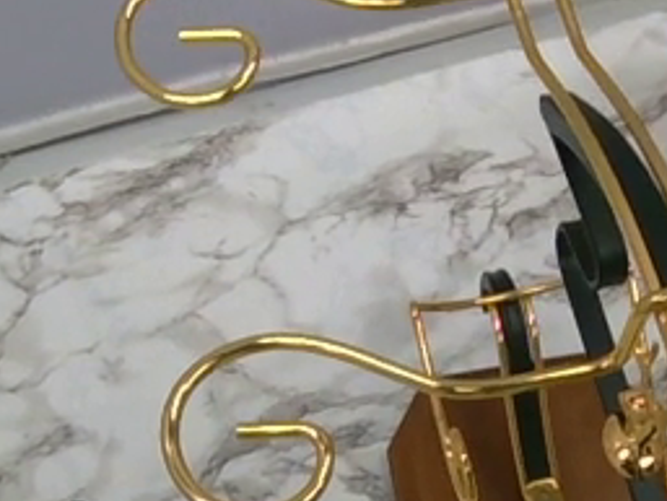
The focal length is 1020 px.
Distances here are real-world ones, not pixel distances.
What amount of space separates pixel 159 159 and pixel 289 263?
0.353 feet

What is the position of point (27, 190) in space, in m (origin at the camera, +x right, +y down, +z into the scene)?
(-0.176, -0.032, 0.625)

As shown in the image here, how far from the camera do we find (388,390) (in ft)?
1.770

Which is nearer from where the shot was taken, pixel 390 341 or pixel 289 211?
pixel 390 341

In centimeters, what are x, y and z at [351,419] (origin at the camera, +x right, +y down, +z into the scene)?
(1.0, 8.9, 53.2)

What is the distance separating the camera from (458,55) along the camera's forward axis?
662mm

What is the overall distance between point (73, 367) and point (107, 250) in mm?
74

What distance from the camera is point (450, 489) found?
0.488 metres

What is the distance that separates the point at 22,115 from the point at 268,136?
147mm

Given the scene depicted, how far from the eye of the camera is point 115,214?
2.008 ft

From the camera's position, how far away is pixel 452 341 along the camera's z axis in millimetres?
552

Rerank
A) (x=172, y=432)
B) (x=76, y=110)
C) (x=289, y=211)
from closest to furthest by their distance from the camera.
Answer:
(x=172, y=432) → (x=289, y=211) → (x=76, y=110)

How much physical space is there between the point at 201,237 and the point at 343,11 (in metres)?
0.171

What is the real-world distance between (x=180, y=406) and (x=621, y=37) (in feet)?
1.638

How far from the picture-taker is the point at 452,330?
0.555 metres

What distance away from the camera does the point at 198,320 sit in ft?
1.871

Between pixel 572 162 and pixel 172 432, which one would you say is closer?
pixel 172 432

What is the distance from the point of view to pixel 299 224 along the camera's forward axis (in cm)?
60.0

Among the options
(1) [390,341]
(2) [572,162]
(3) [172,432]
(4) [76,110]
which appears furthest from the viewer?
(4) [76,110]

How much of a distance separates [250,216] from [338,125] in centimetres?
8.2

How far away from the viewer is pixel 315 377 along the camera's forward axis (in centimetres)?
54.6

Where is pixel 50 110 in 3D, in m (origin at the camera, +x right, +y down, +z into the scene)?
(-0.168, -0.081, 0.650)
